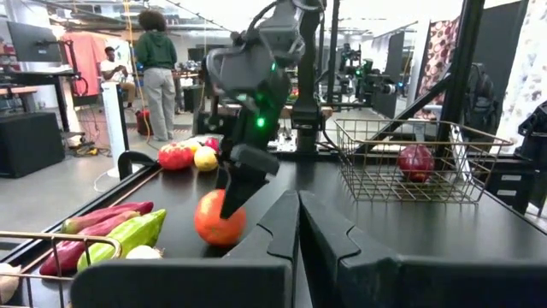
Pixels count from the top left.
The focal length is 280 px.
- hmm, the green pepper at <135, 233>... left of my hand or right?
A) right B) left
- B) left
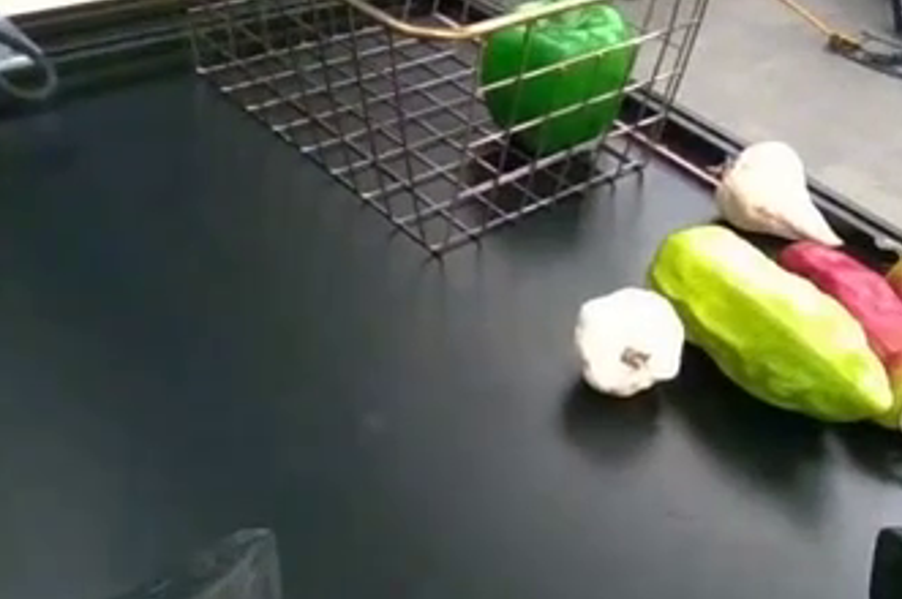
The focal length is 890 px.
- hmm, the green vegetable at <780, 336>... left of my hand or right?
A) right B) left
- A) right
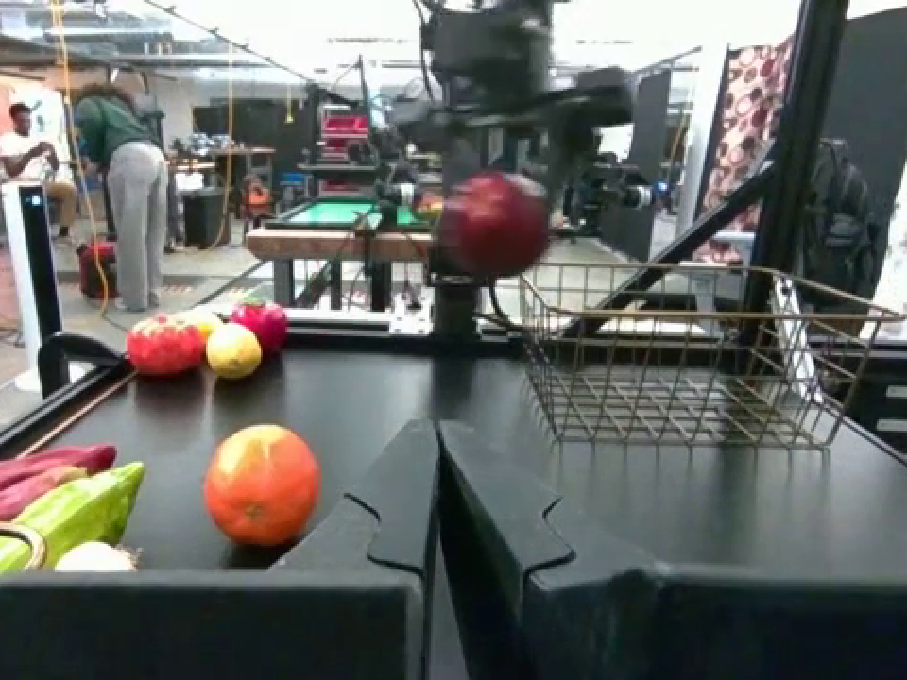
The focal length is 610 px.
- hmm, the green pepper at <76, 516>... left of my hand or right?
A) left B) right
- A) left
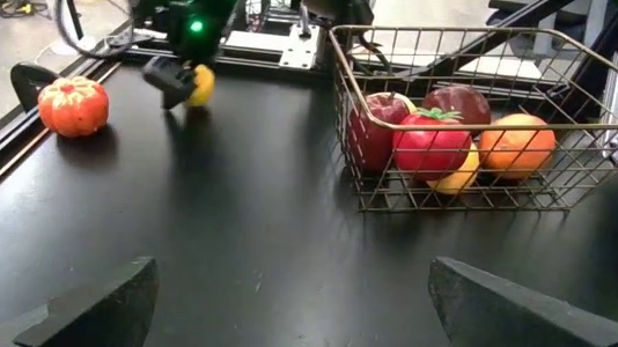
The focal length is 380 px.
- hmm, the apple at <391, 105>... left of my hand or right?
A) left B) right
- B) right
